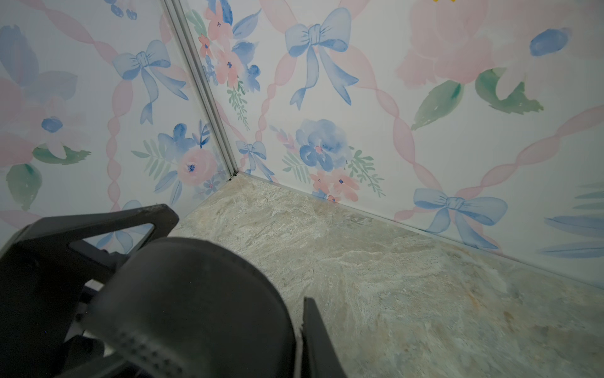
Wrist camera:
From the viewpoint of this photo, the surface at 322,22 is 38.9 cm away.
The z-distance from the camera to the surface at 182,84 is 63.6 cm.
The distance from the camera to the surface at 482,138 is 34.7 cm.
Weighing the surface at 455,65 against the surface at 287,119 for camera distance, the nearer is the surface at 455,65.
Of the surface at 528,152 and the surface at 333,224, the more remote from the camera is the surface at 333,224.
